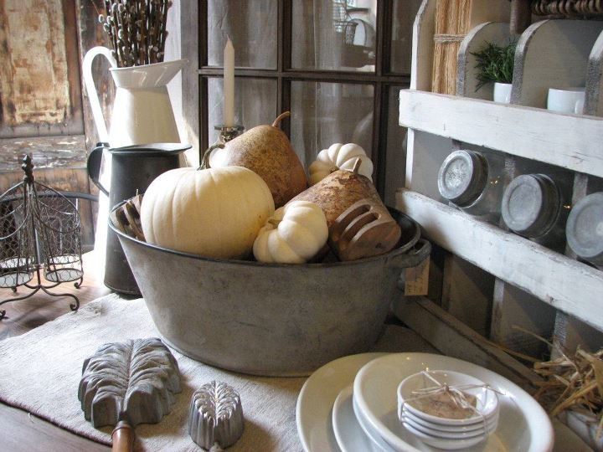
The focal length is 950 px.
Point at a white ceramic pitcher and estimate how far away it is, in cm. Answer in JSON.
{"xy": [131, 116], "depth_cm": 161.7}
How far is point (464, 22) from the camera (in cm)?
131.5
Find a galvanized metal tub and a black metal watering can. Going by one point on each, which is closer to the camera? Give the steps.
Galvanized metal tub: at (270, 305), depth ≈ 119.4 cm
Black metal watering can: at (127, 187), depth ≈ 149.6 cm
Depths: 119.4 < 149.6
Closer to the camera: galvanized metal tub
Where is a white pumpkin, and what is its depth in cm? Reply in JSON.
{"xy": [206, 210], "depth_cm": 124.4}
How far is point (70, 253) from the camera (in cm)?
161.9
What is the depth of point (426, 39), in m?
1.393
